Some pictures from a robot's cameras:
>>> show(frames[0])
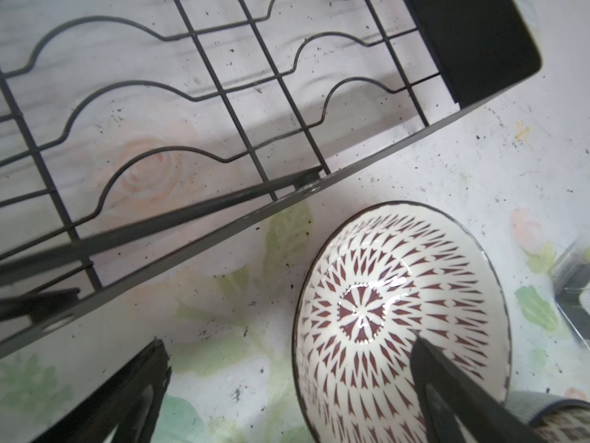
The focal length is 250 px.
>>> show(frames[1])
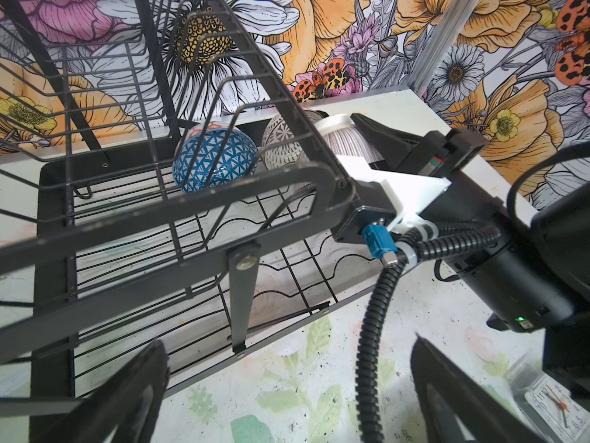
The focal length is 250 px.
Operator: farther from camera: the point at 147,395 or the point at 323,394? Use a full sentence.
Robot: From the camera's viewpoint, the farther of the point at 147,395 and the point at 323,394 is the point at 323,394.
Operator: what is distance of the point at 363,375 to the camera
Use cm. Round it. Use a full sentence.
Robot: The point at 363,375 lies at roughly 12 cm from the camera.
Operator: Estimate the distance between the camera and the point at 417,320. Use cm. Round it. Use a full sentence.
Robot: Measured from the camera, the point at 417,320 is 35 cm away.
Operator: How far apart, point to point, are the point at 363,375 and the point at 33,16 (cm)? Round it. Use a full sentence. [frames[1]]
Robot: From the point at 363,375 to the point at 33,16 it is 49 cm.
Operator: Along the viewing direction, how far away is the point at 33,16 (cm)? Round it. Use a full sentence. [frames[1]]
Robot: From the lens, the point at 33,16 is about 29 cm away.
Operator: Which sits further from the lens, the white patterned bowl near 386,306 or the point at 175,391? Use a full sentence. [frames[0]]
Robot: Looking at the point at 175,391 and the white patterned bowl near 386,306, the one further back is the white patterned bowl near 386,306.
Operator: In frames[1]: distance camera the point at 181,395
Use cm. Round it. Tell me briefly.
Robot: The depth of the point at 181,395 is 26 cm.
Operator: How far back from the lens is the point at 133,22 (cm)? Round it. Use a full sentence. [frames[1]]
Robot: The point at 133,22 has a depth from the camera of 33 cm.
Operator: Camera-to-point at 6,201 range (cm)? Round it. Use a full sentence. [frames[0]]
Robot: From the lens, the point at 6,201 is about 12 cm away.
